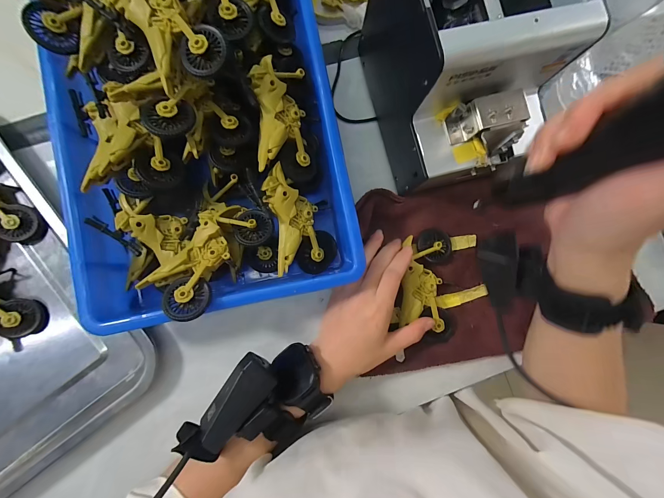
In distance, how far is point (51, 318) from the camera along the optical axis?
0.288 meters

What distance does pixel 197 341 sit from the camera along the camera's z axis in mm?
299

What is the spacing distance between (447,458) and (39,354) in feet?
1.294

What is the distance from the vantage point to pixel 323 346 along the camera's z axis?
275mm

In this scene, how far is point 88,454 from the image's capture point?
0.917 ft

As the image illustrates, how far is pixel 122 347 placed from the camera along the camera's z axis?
0.292 metres

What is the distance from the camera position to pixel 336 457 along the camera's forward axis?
8.52 inches

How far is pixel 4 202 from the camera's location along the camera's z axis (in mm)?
286

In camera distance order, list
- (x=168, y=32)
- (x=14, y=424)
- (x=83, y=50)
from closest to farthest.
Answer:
(x=168, y=32) → (x=83, y=50) → (x=14, y=424)

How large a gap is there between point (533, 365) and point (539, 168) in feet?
0.646

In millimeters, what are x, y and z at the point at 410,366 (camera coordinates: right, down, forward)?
(85, 127, 305)

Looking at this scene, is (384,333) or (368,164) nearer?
(384,333)

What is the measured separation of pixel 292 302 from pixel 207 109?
200 mm

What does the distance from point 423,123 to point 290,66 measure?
0.463 ft

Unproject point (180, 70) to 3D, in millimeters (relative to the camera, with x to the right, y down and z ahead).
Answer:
(-121, -142, 225)

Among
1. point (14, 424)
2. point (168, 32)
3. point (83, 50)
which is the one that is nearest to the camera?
point (168, 32)

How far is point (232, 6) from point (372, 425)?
14.93 inches

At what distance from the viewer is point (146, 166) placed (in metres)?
0.239

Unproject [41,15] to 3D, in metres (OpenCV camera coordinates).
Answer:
(-0.236, -0.189, 0.229)

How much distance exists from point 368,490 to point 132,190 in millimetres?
297

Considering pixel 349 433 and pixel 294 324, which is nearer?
pixel 349 433

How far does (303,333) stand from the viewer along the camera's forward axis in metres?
0.309

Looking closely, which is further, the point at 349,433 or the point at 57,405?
the point at 57,405
